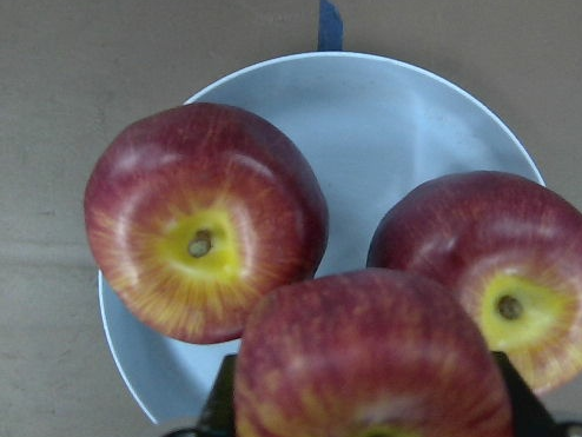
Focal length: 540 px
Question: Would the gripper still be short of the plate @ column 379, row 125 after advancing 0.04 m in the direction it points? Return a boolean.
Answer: True

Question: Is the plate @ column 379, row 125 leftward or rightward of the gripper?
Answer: right

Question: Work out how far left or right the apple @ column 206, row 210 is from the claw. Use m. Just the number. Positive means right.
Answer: -0.046

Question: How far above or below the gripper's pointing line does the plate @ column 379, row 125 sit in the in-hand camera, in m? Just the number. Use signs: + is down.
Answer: -0.076

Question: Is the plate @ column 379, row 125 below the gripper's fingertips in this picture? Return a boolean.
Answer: False

